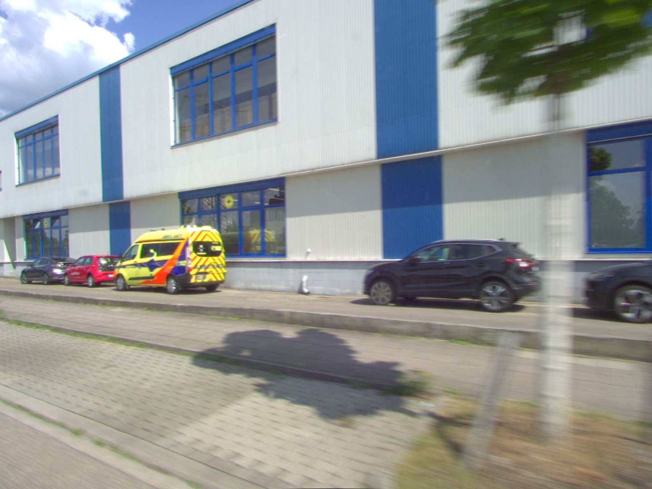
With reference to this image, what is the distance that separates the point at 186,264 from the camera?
46.8 feet

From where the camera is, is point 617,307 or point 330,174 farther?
point 330,174

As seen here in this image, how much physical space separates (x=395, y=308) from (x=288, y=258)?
5984mm

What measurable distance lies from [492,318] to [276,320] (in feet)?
14.2

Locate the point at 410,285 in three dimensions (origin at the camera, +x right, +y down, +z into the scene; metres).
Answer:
(2.08, 0.95, 9.73)

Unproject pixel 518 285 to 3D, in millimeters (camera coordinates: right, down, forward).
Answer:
(4123, 844, 8512)

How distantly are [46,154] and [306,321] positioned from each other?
25.8m

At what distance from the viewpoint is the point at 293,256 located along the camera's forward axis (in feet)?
48.1

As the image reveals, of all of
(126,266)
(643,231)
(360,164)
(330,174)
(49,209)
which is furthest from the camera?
(49,209)

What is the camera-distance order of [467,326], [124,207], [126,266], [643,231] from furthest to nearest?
[124,207] > [126,266] > [643,231] > [467,326]

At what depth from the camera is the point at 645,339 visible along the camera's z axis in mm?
5890

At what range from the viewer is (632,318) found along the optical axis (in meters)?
7.22

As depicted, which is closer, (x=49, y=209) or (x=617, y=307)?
(x=617, y=307)

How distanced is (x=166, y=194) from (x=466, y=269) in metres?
14.2

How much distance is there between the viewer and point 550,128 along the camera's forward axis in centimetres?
253

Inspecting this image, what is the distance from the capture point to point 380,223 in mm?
12748

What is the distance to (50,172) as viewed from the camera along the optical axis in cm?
2667

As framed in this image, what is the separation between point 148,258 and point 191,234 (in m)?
2.30

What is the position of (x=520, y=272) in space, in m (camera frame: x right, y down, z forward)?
(4.17, 0.58, 8.49)

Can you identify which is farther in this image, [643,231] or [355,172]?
[355,172]

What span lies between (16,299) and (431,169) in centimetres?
1308

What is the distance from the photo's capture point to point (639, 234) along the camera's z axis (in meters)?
9.19

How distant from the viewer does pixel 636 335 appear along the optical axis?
6188 mm
